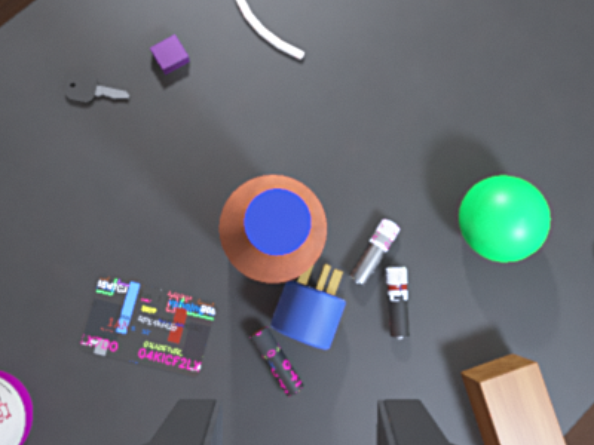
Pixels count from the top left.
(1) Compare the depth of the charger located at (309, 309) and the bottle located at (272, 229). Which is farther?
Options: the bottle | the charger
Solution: the charger
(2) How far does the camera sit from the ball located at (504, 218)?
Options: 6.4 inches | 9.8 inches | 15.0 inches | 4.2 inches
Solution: 15.0 inches
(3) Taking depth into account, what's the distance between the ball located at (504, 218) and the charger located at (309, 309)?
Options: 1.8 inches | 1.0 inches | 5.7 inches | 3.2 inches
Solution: 5.7 inches
